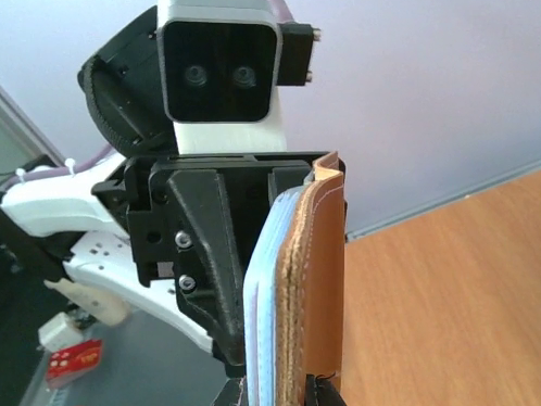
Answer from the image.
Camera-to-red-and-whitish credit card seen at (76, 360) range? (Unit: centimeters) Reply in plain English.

It's about 75.4 cm away.

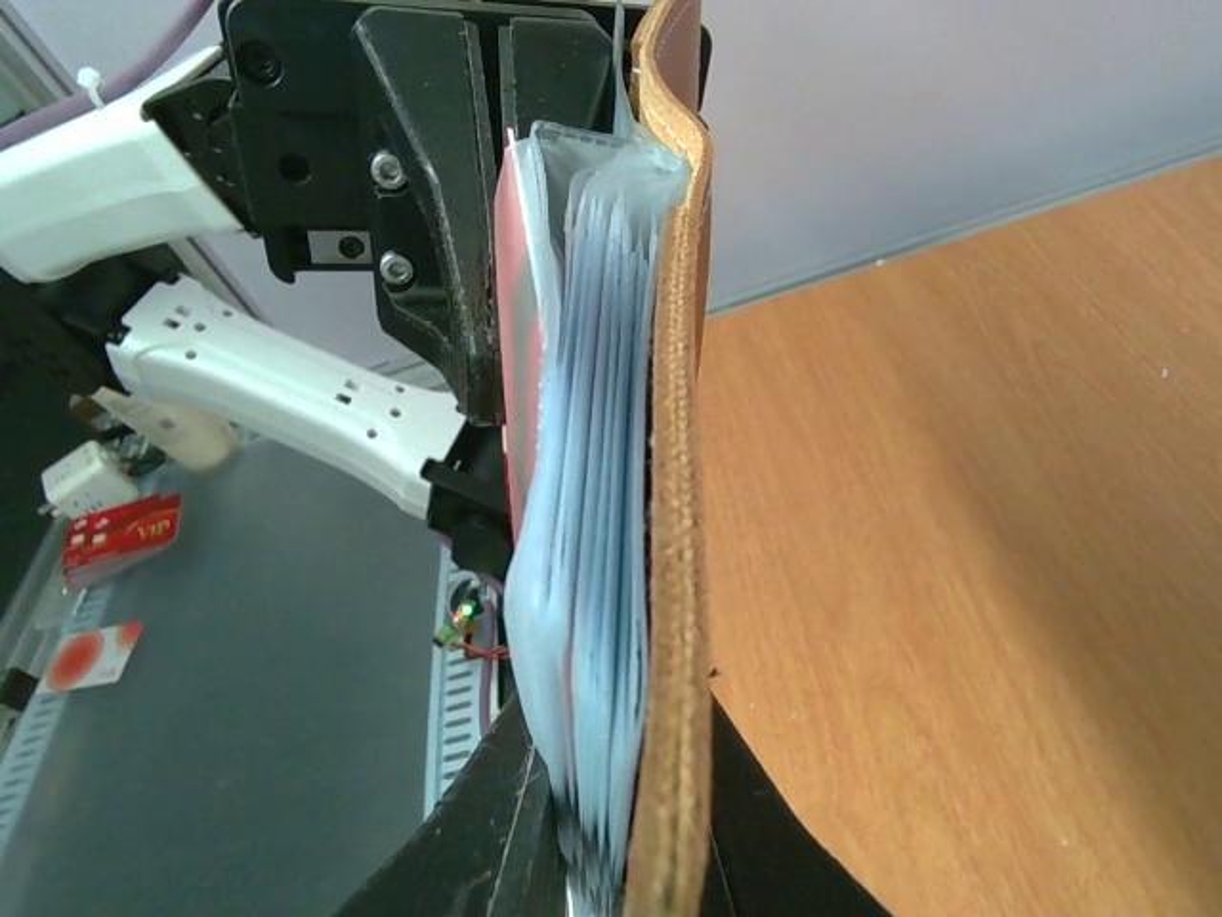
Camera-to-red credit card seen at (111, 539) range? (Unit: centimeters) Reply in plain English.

It's about 67.3 cm away.

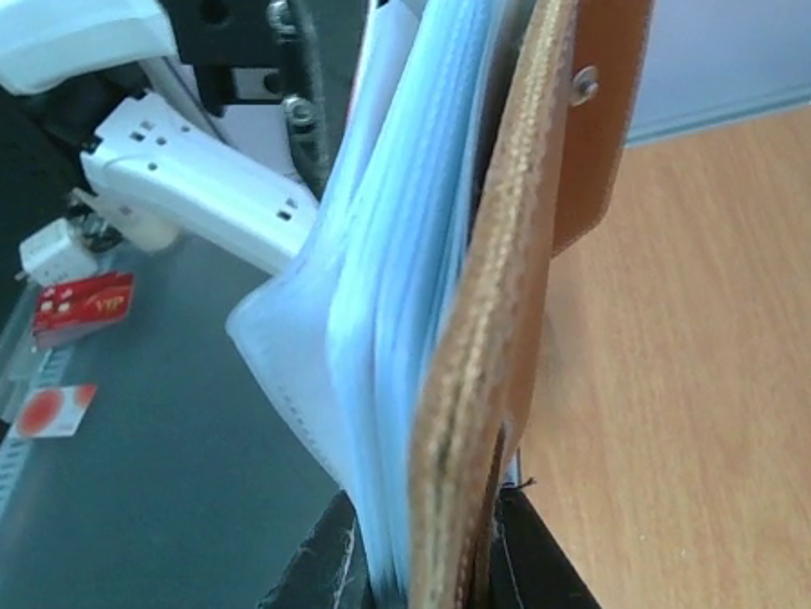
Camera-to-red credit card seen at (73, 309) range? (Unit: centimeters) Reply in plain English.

It's about 72.5 cm away.

